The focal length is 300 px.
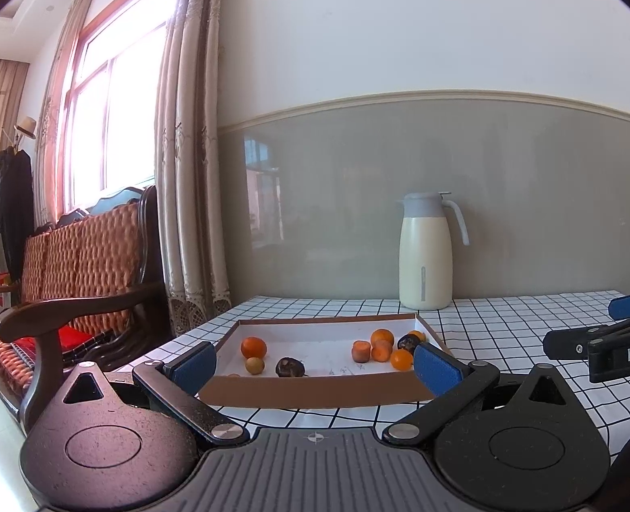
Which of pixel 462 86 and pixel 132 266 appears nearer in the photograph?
pixel 462 86

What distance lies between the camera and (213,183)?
0.855m

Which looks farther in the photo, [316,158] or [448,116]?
[316,158]

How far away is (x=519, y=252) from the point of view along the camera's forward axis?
67.7 centimetres

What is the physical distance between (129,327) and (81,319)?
1.275 feet

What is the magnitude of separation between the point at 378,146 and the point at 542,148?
0.477 meters

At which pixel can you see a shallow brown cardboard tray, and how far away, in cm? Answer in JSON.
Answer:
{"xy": [316, 390], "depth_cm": 32.6}

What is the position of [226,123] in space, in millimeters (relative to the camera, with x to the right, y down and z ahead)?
(-298, -451, 918)

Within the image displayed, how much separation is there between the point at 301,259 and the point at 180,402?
806 mm

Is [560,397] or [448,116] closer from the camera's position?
[560,397]

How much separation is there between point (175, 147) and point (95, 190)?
93.2cm

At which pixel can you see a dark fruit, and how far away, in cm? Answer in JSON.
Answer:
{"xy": [289, 366], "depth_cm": 39.5}

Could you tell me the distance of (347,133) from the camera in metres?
0.793

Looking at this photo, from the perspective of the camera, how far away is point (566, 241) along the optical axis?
62.4 centimetres

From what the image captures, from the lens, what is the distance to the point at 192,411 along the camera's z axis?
0.066 metres

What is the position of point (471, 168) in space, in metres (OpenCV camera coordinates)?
(0.410, -0.237, 0.697)

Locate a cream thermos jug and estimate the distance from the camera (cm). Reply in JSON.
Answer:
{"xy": [425, 251], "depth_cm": 65.0}

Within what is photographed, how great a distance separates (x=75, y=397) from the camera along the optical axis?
2.53 inches

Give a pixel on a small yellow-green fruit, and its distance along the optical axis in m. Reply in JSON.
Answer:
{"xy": [254, 364], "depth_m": 0.417}

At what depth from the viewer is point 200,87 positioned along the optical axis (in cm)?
82.0

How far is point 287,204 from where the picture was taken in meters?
0.872
